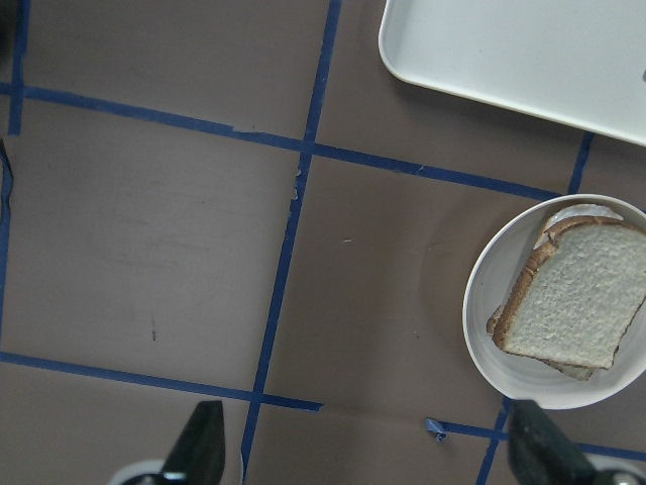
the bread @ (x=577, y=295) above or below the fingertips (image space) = above
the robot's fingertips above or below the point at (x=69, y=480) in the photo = above
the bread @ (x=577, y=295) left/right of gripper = right
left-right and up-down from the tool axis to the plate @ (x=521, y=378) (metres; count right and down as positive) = +0.170, +0.100
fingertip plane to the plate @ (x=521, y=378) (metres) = 0.273
